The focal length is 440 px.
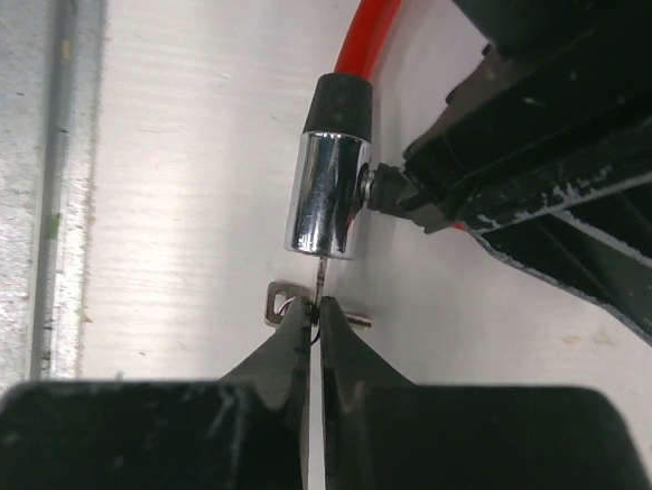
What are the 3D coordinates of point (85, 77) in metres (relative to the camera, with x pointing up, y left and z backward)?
(0.061, 0.087, -0.157)

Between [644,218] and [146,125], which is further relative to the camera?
[146,125]

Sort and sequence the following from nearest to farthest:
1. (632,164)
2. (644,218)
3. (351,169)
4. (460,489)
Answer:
(460,489), (632,164), (644,218), (351,169)

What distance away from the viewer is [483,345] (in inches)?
6.71

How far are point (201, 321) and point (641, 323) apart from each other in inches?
5.51

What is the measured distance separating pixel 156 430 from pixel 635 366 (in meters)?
0.20

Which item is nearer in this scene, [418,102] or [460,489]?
[460,489]

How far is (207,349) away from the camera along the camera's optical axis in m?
0.16

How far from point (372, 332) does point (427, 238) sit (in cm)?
4.2

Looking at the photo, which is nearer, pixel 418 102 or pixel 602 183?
pixel 602 183

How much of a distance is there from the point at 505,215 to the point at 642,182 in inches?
1.02

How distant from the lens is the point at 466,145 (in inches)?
2.99

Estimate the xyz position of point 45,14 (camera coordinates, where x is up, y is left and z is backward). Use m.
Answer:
(0.083, 0.101, -0.156)

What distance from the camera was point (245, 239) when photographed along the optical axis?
0.532 ft

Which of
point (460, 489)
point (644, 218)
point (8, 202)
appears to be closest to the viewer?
point (460, 489)

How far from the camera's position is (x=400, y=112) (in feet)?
0.54

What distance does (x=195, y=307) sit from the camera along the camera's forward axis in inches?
6.38

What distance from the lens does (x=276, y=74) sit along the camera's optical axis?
16.1 centimetres

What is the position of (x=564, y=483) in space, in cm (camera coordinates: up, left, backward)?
(-1.7, -1.7, -3.0)

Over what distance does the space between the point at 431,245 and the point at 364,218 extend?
0.03 m

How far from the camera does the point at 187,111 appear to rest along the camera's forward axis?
0.521 feet

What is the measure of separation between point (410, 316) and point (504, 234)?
0.07m

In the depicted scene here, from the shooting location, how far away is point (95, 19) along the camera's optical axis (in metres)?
0.16
